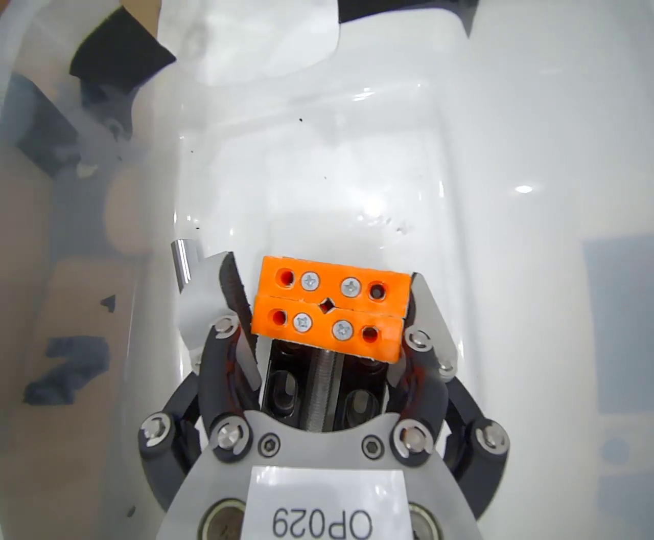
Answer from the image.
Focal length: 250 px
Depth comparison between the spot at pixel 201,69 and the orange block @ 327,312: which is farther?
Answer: The spot at pixel 201,69.
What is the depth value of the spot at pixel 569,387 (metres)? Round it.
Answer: The spot at pixel 569,387 sits about 0.11m away.
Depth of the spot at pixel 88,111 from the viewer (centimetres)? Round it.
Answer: I'd estimate 11cm.
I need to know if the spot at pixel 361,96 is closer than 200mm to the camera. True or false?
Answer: True.
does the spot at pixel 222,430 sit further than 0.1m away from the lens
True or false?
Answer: False.
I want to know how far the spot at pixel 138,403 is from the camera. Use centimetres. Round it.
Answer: The spot at pixel 138,403 sits about 13cm away.
